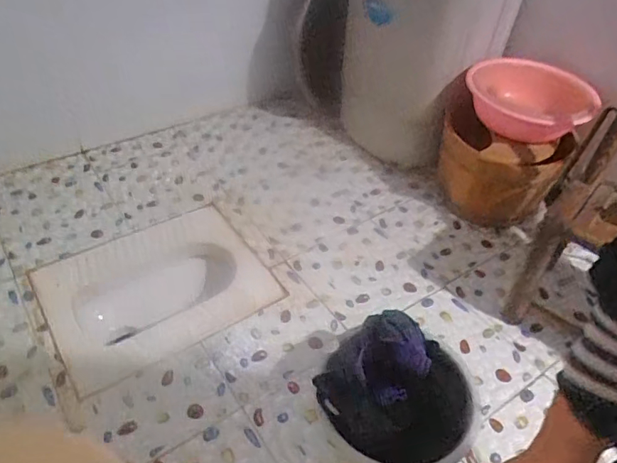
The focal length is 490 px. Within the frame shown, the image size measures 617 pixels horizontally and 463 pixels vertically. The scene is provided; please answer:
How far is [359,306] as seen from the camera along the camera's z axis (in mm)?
1263

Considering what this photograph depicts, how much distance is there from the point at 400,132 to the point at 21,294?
3.911 ft

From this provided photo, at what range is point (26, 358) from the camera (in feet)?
3.60

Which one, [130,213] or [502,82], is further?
[502,82]

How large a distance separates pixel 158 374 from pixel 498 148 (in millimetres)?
1053

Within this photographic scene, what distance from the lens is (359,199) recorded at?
5.145 feet

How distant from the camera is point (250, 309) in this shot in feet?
4.09

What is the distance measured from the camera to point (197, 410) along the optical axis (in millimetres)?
1035

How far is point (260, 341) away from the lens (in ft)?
3.84

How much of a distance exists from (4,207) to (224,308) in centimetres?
75.9

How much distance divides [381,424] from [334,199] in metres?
0.81

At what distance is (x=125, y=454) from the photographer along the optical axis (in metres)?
0.94

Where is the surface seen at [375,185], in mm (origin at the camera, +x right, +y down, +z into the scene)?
(224, -153, 1652)

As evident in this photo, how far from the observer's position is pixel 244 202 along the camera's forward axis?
148.1cm

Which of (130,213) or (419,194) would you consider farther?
(419,194)

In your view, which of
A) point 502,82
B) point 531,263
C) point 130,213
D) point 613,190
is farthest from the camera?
point 502,82

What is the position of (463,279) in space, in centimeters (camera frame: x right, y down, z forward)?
(42.8, 13.3, 136.7)

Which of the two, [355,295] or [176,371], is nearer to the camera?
[176,371]

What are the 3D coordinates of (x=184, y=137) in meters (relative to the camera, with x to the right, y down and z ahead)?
(-0.435, -0.330, 1.734)

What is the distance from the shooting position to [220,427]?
3.308 ft

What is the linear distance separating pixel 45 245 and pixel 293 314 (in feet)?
2.31

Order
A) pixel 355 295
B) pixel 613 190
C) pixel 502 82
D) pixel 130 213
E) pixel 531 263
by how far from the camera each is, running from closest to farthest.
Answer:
pixel 613 190 → pixel 531 263 → pixel 355 295 → pixel 130 213 → pixel 502 82

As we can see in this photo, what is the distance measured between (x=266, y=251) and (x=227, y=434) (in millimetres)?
524
